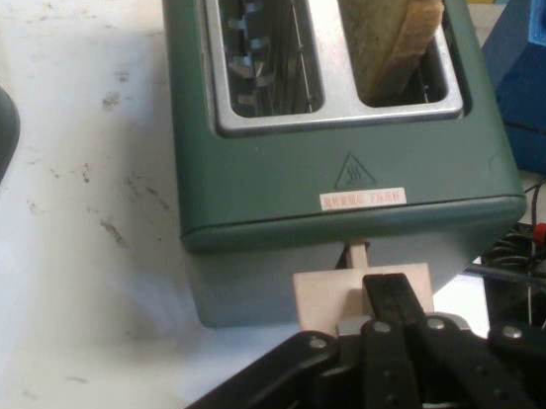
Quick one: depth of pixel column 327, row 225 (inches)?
Approximately 8.1 inches.
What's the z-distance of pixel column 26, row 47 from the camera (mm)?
Approximately 414 millimetres.
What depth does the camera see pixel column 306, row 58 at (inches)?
Approximately 9.7 inches.
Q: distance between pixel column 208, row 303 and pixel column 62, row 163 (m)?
Approximately 0.162 metres.
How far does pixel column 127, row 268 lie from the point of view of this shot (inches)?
Approximately 14.1 inches.
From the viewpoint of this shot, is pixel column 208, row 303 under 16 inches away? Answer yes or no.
Yes.
